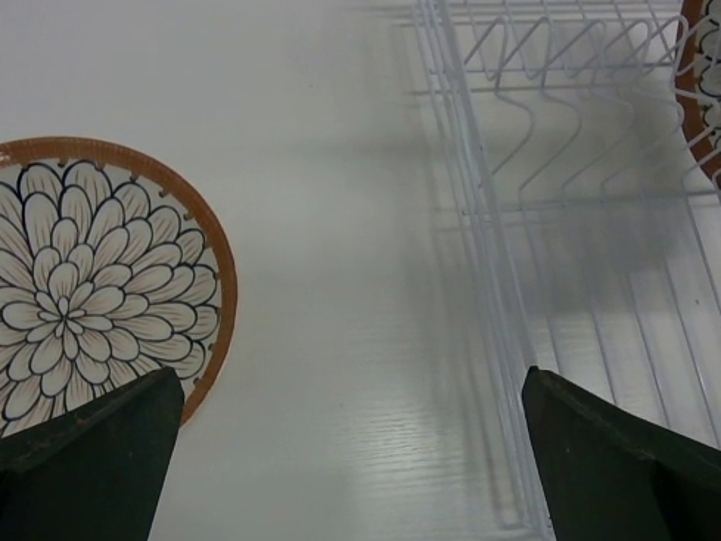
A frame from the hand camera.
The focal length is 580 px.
Is the dish rack at [686, 302] less than 30 in from where the fingers end?
1) Yes 2) No
1
How close are the fingertips to the plate at [67, 267], distance-wise?
1) 10.4 in 2) 22.8 in
1
